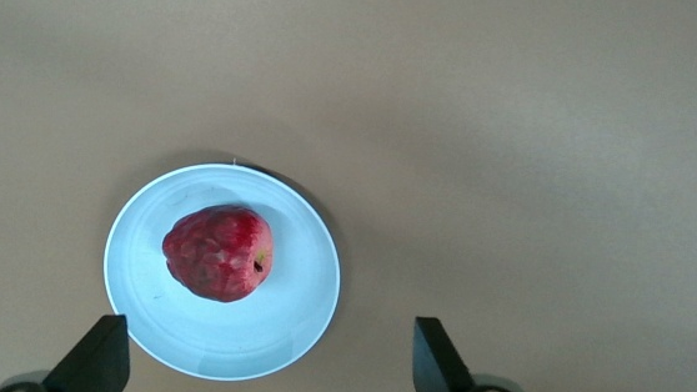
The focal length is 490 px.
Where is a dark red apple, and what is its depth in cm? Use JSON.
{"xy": [217, 247], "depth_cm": 35.4}
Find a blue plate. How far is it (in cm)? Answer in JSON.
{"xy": [242, 338], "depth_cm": 44.0}
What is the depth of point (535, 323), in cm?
44.0
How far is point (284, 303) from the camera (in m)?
0.43
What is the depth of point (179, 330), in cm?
44.0
